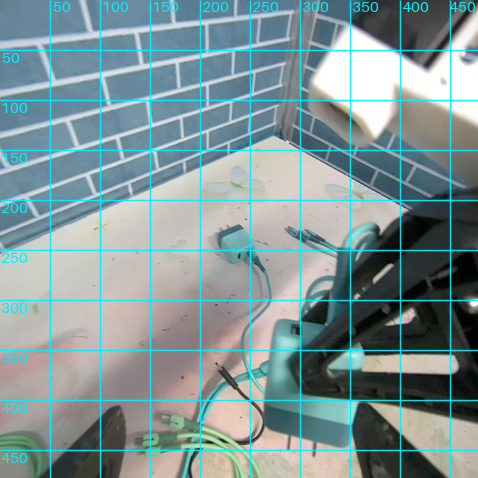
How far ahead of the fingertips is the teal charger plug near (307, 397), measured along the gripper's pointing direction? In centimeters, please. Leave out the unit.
2.0

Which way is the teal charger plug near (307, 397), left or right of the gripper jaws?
right

